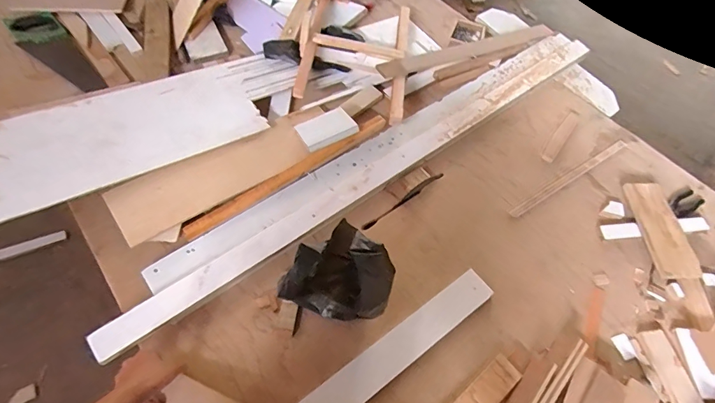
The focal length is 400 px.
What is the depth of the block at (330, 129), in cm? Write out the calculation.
Edges: (301, 139), (352, 118)
True size ≈ 12.8 cm
Size in pixels = √((352 - 301)² + (139 - 118)²) = 55 px
Distance = focal length · true size / size in pixels = 400 · 12.8 / 55 = 93.1 cm
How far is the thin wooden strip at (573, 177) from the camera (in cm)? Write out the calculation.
Edges: (510, 215), (623, 141)
True size ≈ 32.4 cm
Size in pixels = √((623 - 510)² + (215 - 141)²) = 135 px
Distance = focal length · true size / size in pixels = 400 · 32.4 / 135 = 96.0 cm
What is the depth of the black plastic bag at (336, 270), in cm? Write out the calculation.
Edges: (296, 252), (390, 292)
True size ≈ 17.3 cm
Size in pixels = √((390 - 296)² + (292 - 252)²) = 102 px
Distance = focal length · true size / size in pixels = 400 · 17.3 / 102 = 67.8 cm
